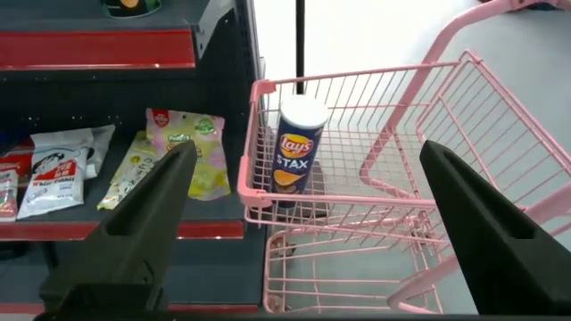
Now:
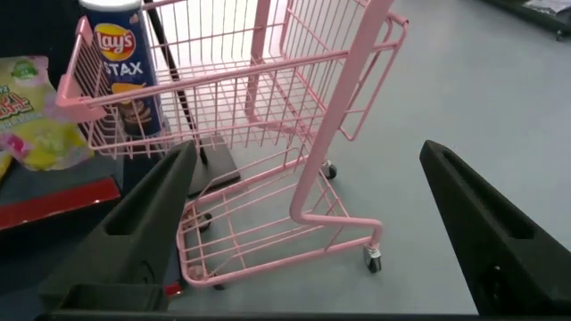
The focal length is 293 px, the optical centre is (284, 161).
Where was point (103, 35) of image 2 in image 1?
[289, 140]
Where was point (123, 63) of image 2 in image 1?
[294, 160]
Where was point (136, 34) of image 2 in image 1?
[314, 142]
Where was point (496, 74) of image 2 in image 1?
out of view
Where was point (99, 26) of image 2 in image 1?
[289, 135]
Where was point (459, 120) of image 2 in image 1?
out of view
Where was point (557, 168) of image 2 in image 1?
out of view
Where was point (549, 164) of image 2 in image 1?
out of view
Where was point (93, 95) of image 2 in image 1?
[251, 160]
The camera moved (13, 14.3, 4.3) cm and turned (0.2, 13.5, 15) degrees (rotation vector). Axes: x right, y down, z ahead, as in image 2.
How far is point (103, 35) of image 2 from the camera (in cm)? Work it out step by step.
Same point in image 1: (289, 140)
Lens distortion: small
With the camera's turn undone = (289, 140) rotated by (-0.2, -13.5, -15) degrees = (214, 149)
Parallax in y = 149 − 35 = 114 px
Pixels from centre = 149 − 161 = -12 px
Depth = (focal length × move down − pixels from centre × move ahead) ÷ parallax = (293 × 14.3 − (-12) × 4.3) ÷ 114 = (4189.9 − (-51.6)) ÷ 114 = 4241.5 ÷ 114 = 37.2 cm
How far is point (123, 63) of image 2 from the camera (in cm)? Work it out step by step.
Same point in image 1: (294, 160)
Lens distortion: small
With the camera's turn undone = (294, 160) rotated by (-0.2, -13.5, -15) degrees = (224, 168)
Parallax in y = 168 − 63 = 105 px
Pixels from centre = 168 − 161 = 7 px
Depth = (focal length × move down − pixels from centre × move ahead) ÷ parallax = (293 × 14.3 − 7 × 4.3) ÷ 105 = (4189.9 − 30.1) ÷ 105 = 4159.8 ÷ 105 = 39.6 cm
